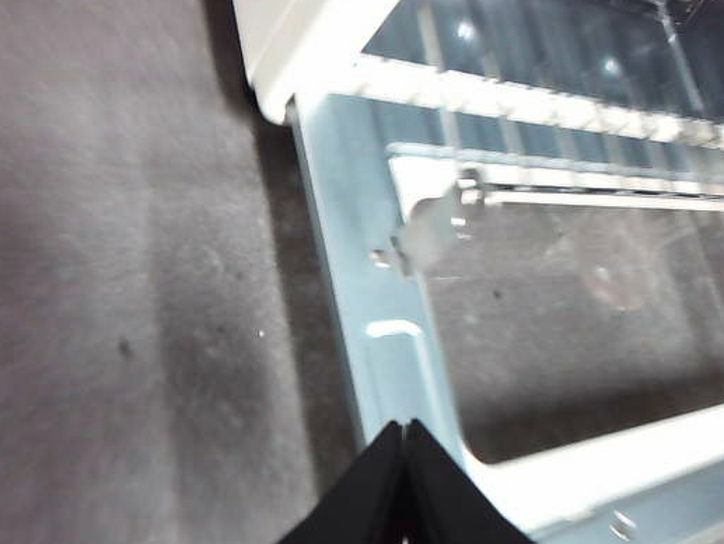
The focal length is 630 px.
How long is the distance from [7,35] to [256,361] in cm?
12.5

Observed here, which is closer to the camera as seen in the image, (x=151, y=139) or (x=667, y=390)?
(x=151, y=139)

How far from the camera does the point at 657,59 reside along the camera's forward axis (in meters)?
0.356

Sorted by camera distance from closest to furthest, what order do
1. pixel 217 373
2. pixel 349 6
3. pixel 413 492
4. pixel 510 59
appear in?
pixel 413 492
pixel 349 6
pixel 217 373
pixel 510 59

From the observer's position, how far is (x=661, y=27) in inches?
14.56

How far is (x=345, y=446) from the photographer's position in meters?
0.208

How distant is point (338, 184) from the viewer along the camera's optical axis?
7.57 inches

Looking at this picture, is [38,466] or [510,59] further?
[510,59]

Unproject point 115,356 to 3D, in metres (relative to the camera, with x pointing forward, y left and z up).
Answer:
(0.185, 0.069, -0.024)

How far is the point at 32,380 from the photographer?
173mm

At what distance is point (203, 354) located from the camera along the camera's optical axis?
0.197m

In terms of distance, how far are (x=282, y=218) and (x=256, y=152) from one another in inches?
1.02

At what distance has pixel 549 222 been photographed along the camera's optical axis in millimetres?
298

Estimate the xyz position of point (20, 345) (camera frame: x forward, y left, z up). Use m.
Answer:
(0.175, 0.090, -0.020)

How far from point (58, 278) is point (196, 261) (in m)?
0.039

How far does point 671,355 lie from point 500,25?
18.0 centimetres

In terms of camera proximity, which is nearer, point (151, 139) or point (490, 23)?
point (151, 139)

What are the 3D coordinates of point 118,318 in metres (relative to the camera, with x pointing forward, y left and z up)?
(0.189, 0.070, -0.014)

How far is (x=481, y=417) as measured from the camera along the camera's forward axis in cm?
23.8

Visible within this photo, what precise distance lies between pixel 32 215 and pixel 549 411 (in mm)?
196

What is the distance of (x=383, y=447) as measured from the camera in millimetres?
106

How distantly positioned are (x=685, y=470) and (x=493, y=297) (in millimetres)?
96

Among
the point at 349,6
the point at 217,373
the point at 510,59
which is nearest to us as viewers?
the point at 349,6
